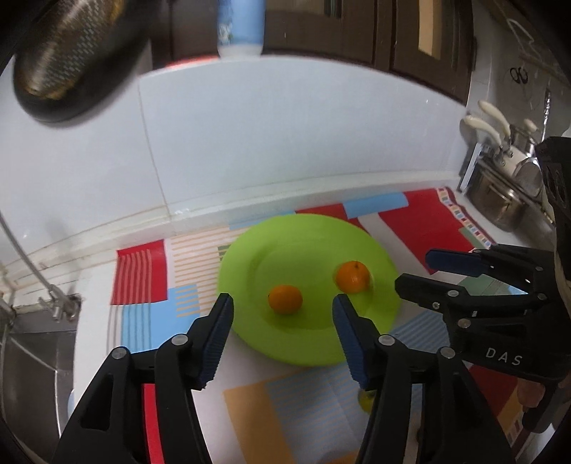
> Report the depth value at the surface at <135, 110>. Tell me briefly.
Estimated at 178 mm.
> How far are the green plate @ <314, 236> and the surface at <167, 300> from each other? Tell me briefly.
The distance is about 216 mm.
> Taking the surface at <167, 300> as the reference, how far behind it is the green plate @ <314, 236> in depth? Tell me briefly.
71 mm farther.
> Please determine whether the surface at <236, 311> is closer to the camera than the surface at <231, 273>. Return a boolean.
true
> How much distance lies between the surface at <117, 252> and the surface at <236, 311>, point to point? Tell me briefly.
220 mm
